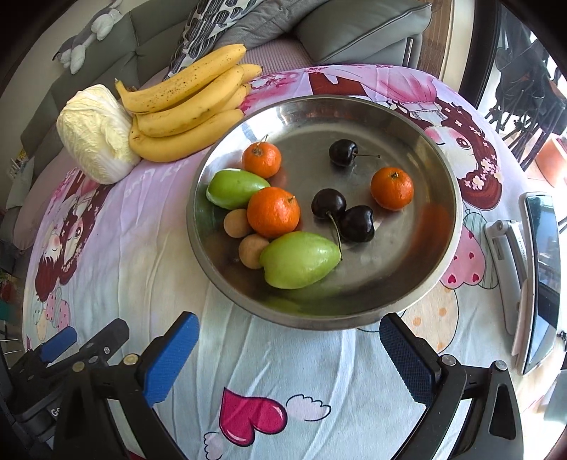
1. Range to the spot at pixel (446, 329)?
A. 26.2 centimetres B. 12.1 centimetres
B.
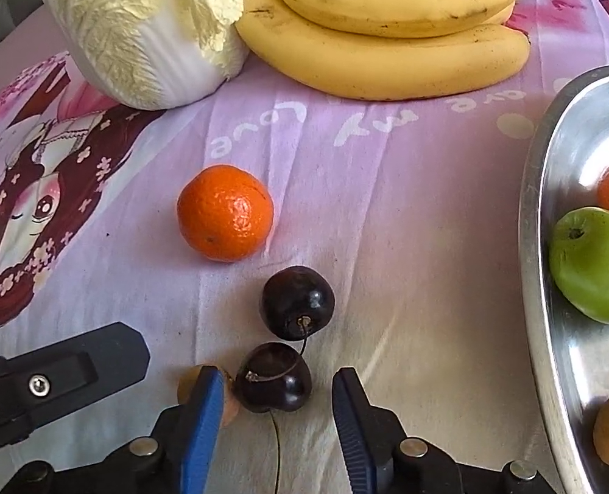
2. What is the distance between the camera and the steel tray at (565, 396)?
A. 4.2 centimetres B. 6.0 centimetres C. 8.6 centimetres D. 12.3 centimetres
C.
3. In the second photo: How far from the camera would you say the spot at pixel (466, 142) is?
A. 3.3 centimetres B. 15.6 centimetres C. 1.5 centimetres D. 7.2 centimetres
B.
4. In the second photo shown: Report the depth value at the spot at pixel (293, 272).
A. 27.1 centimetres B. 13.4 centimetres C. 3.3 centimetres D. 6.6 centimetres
B.
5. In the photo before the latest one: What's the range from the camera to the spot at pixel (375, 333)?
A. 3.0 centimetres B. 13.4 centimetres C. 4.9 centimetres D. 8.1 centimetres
B.
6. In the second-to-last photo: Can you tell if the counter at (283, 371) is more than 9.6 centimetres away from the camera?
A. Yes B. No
A.
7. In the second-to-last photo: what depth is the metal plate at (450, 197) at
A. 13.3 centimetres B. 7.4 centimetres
A.
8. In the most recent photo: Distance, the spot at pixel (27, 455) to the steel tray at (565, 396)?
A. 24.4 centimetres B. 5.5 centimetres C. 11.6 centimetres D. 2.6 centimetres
A.
